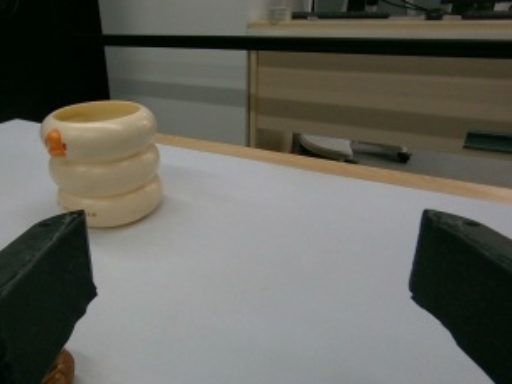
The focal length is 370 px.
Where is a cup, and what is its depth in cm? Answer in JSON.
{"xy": [102, 161], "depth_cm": 31.3}
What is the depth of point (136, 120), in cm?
31.8
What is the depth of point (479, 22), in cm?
108.7
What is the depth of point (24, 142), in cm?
56.9
